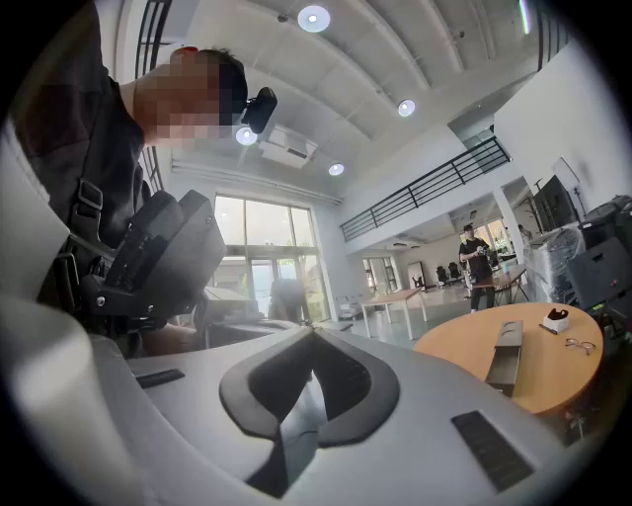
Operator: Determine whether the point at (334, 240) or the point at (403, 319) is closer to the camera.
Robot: point at (403, 319)
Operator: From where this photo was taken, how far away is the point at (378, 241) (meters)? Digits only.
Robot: 5.34
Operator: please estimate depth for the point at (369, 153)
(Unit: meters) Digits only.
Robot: 5.40
